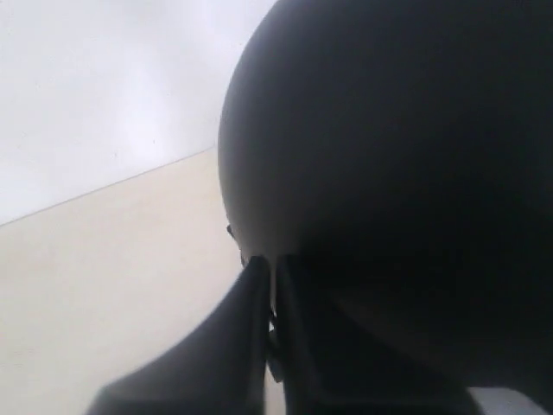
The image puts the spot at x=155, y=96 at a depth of 0.557 metres.
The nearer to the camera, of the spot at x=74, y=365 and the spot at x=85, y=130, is the spot at x=74, y=365.
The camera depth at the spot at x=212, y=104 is 0.602 metres.
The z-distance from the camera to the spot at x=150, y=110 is 0.567 metres.
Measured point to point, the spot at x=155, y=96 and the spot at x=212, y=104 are 0.082 metres apart.
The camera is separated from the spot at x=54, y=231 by 0.561 metres.
